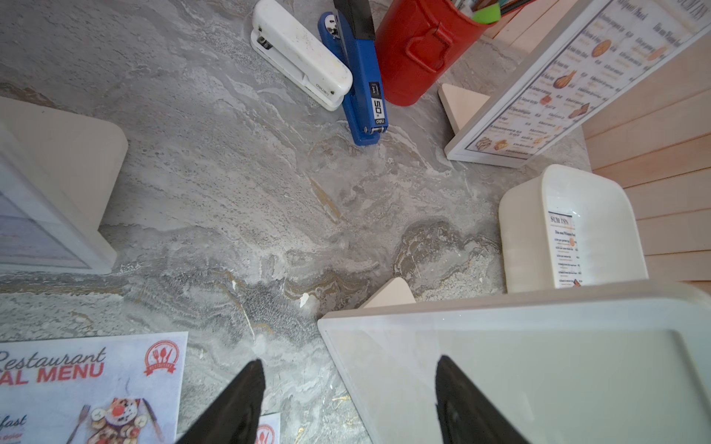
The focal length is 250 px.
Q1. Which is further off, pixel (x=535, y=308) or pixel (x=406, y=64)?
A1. pixel (x=406, y=64)

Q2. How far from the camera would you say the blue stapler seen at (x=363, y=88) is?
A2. ~24.8 centimeters

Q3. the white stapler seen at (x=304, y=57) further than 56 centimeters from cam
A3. no

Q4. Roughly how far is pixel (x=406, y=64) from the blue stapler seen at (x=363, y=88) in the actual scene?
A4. ~5.5 centimeters

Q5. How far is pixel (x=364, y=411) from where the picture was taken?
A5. ~22.0 centimeters

